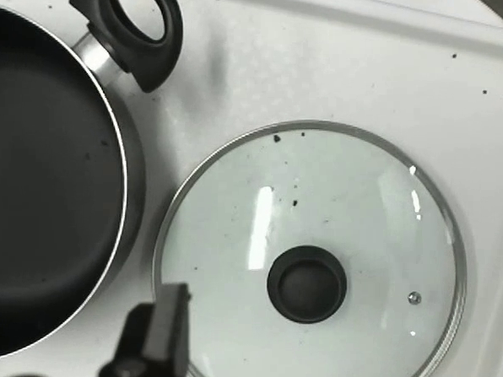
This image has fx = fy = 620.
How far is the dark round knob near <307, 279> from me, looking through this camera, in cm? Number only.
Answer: 44.1
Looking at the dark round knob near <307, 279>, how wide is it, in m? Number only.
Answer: 0.057
